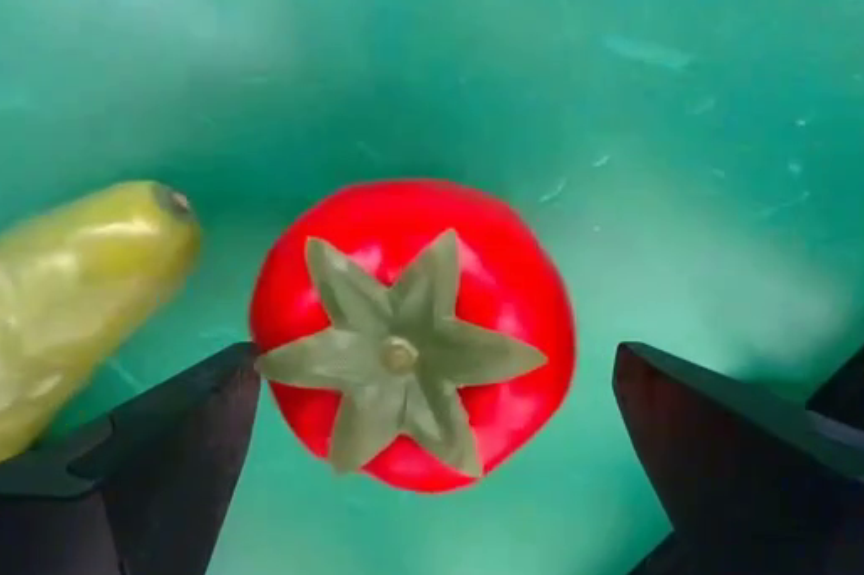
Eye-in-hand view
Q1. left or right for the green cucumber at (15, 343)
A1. left

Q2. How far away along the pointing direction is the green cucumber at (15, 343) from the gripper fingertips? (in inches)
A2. around 0.5in

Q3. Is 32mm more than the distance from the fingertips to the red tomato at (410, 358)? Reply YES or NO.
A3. YES

